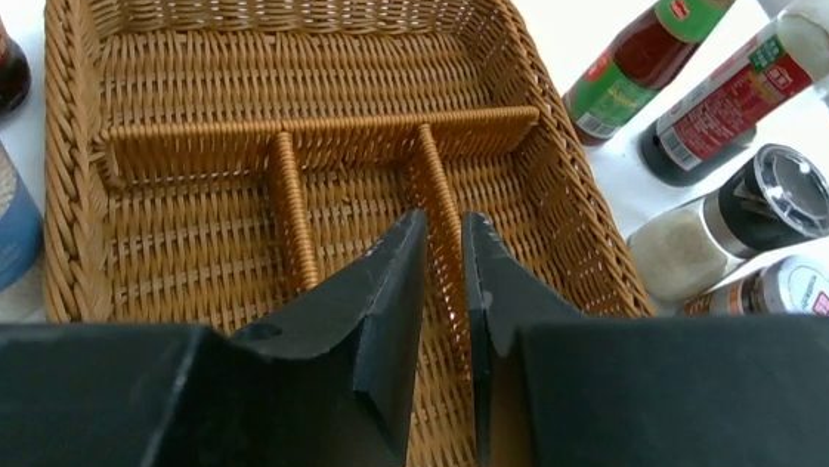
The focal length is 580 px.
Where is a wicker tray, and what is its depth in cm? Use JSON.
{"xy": [253, 108], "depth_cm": 36.9}
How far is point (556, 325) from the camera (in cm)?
3.4
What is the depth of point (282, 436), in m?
0.050
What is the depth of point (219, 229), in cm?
32.1
